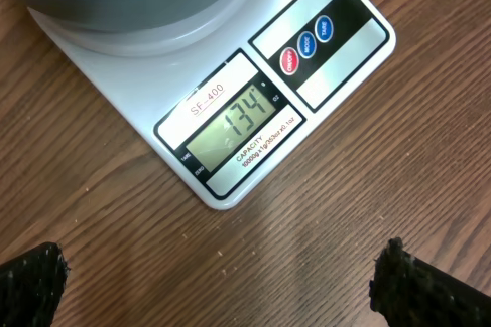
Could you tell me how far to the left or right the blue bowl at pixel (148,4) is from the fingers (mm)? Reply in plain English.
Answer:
Compared with the fingertips, the blue bowl at pixel (148,4) sits off to the side by 28 mm left.
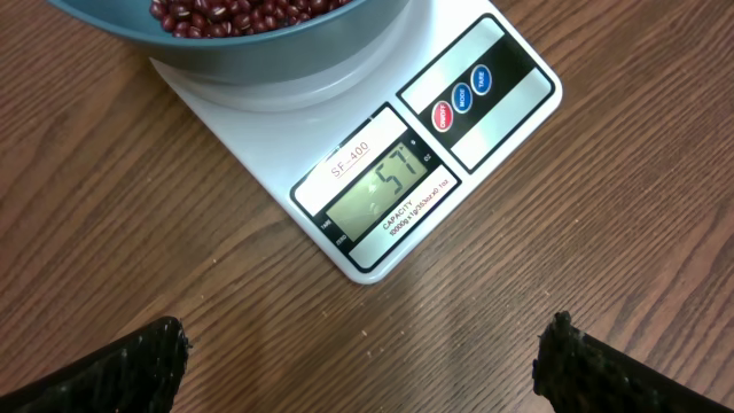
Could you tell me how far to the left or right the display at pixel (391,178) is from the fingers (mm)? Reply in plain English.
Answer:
Compared with the fingertips, the display at pixel (391,178) sits off to the side by 12 mm right.
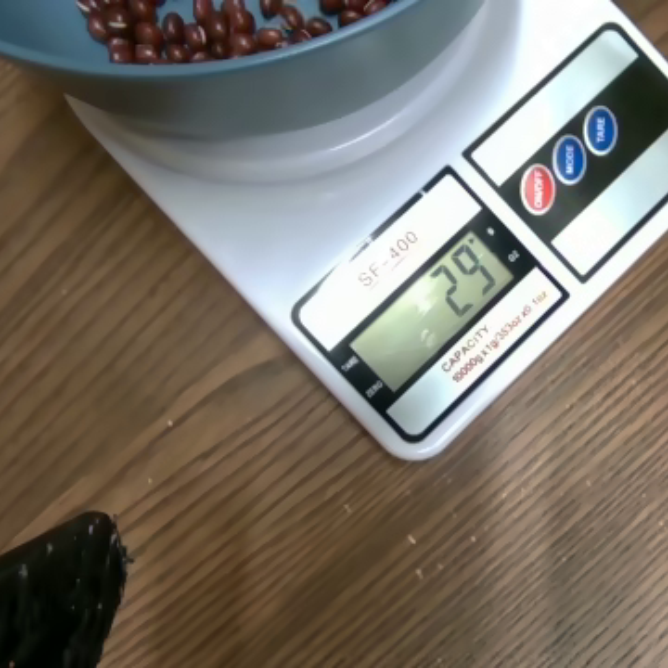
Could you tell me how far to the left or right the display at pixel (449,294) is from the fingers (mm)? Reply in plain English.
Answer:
Compared with the fingertips, the display at pixel (449,294) sits off to the side by 10 mm right.
